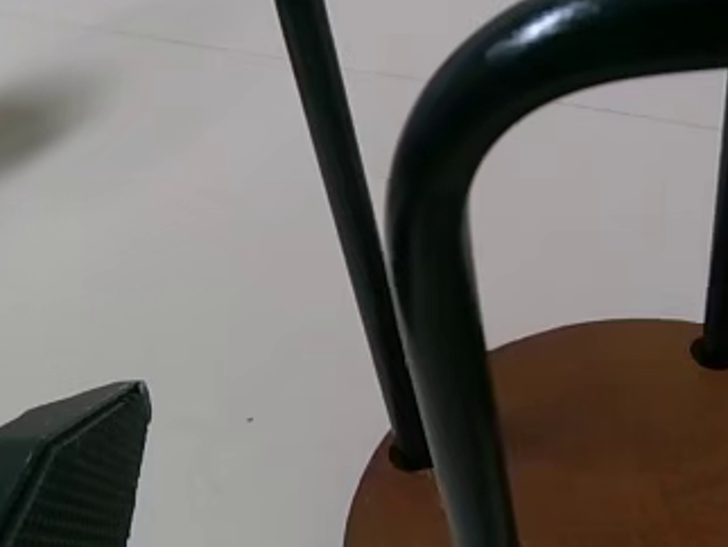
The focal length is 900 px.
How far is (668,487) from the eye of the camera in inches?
6.07

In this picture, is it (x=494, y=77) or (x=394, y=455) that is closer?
(x=494, y=77)

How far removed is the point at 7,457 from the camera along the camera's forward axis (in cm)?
7.4

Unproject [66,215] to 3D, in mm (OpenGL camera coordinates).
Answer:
(-95, 18, -285)

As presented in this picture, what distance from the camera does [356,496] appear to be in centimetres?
16.9

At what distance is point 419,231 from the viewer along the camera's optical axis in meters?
0.07

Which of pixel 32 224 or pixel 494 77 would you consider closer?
pixel 494 77

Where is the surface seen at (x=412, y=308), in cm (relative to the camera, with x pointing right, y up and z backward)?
(0.4, -0.3, -6.9)

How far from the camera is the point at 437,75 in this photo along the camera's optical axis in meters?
0.06

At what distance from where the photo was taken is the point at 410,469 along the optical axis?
170 mm

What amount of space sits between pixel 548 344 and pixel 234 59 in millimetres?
212

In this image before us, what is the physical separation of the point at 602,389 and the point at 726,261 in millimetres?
37

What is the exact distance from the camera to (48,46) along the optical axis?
0.40 metres

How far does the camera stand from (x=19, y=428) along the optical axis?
80 millimetres

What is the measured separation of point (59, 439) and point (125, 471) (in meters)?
0.02

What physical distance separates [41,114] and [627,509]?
27.9 centimetres

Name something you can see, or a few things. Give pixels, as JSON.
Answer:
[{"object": "wire cup holder", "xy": [643, 516]}]
